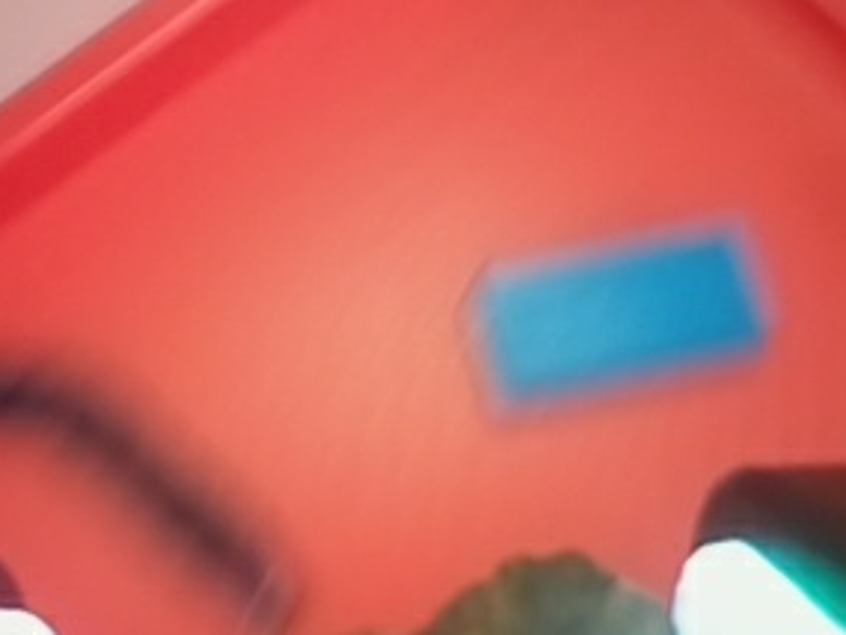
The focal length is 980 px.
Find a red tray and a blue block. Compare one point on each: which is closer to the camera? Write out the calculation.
Red tray: pixel (541, 31), depth: about 26.2 cm
Blue block: pixel (612, 316), depth: about 23.6 cm
Depths: 23.6 < 26.2
Closer to the camera: blue block
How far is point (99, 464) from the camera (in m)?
0.242
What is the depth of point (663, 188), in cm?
24.7
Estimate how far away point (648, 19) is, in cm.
26.0
